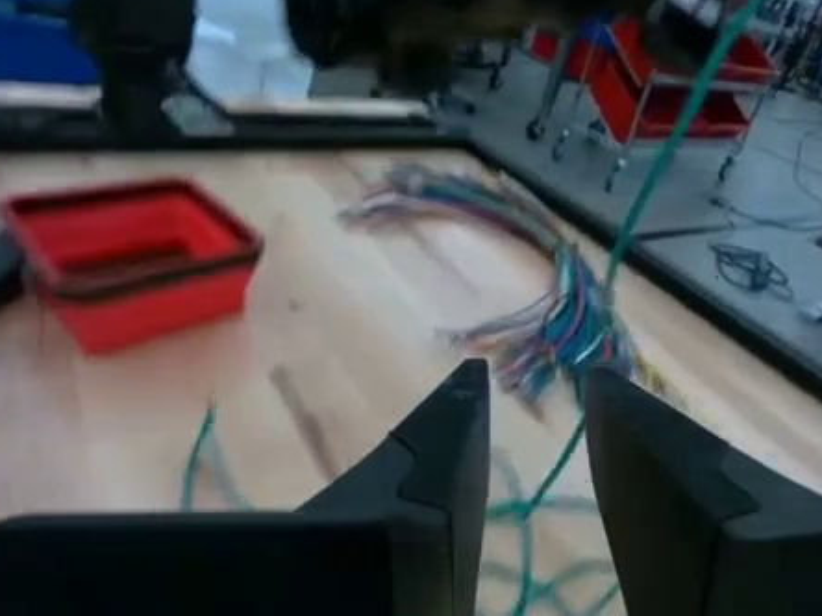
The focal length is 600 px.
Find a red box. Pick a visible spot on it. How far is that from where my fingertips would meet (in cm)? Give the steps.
Where the fingertips would meet: at (542, 387), depth: about 10.9 cm
Red box: at (113, 237), depth: about 39.1 cm
Ahead = object depth - fingertip depth = 39.1 - 10.9 = 28.2 cm
Right of the fingertips: about -25.4 cm
Down from the fingertips: about -5.0 cm
Distance = sqrt(ahead^2 + right^2 + down^2) = sqrt(28.2^2 + (-25.4)^2 + (-5.0)^2) = 38.3 cm
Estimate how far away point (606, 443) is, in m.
0.09
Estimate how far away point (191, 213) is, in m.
0.41
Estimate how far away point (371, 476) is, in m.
0.06
